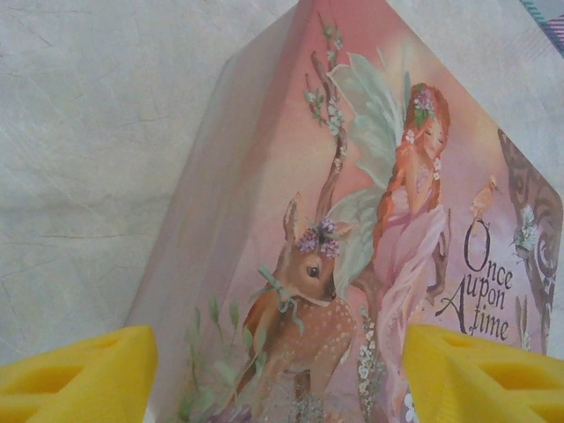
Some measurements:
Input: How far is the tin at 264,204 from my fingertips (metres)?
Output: 0.040
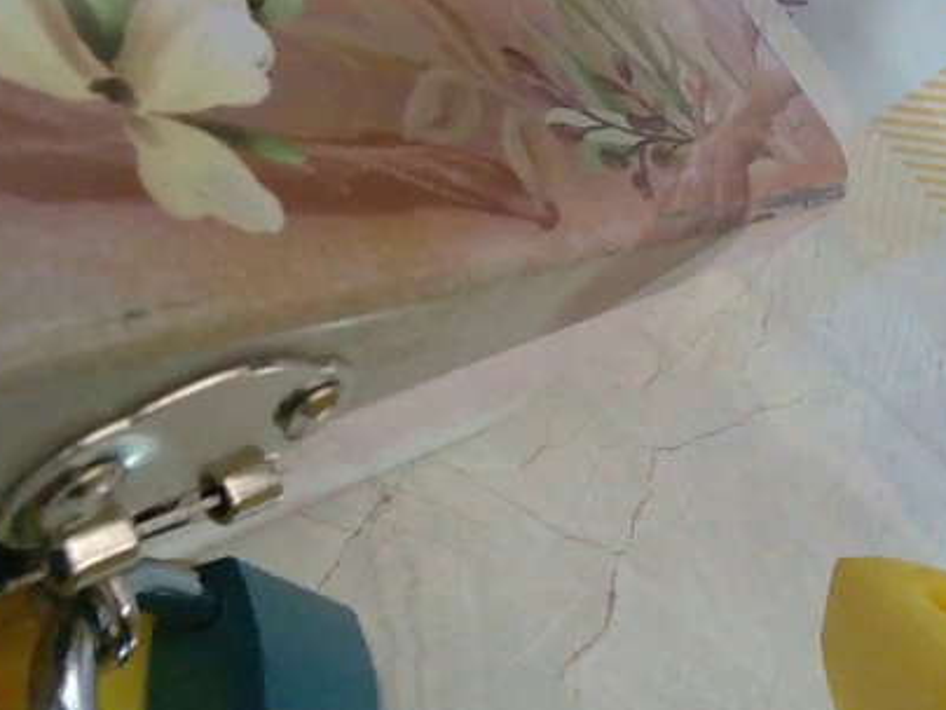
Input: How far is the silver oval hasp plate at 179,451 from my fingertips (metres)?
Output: 0.043
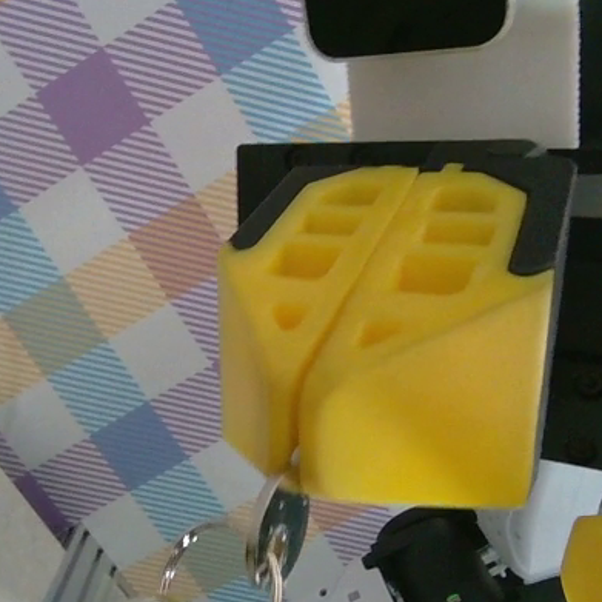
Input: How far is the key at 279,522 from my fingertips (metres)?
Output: 0.027
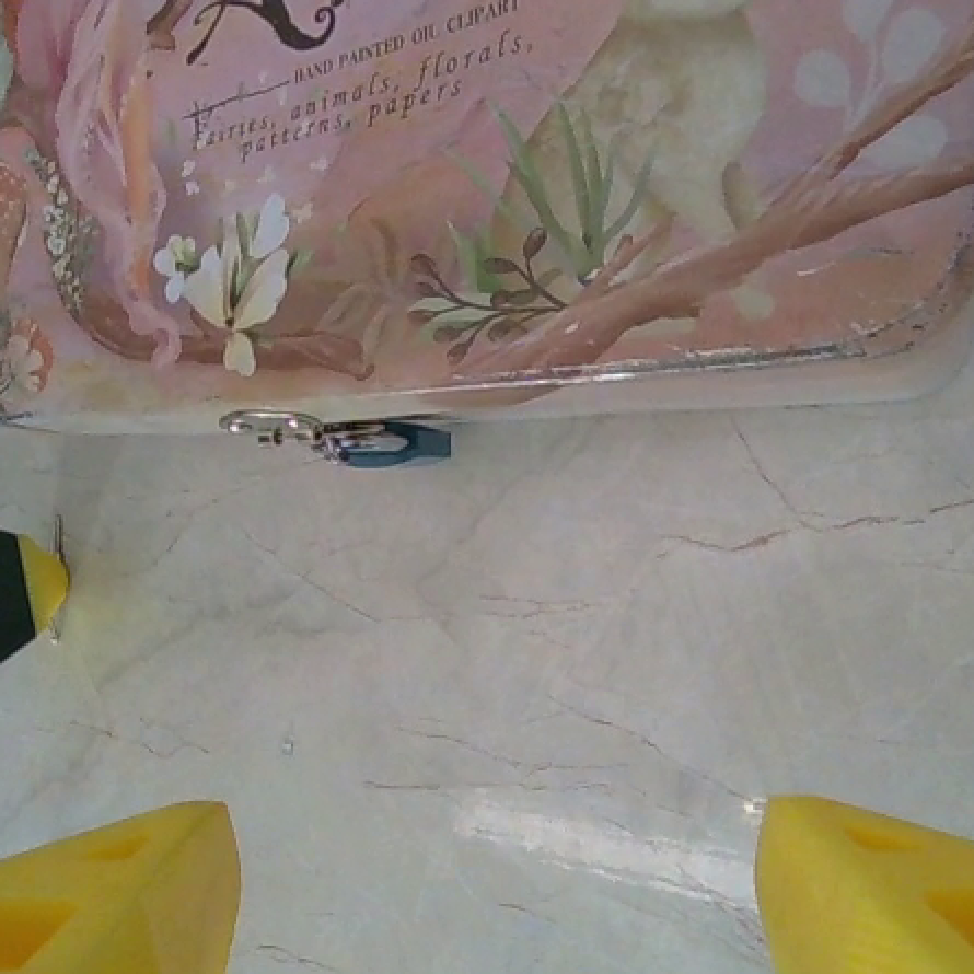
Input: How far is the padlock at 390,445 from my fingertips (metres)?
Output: 0.117
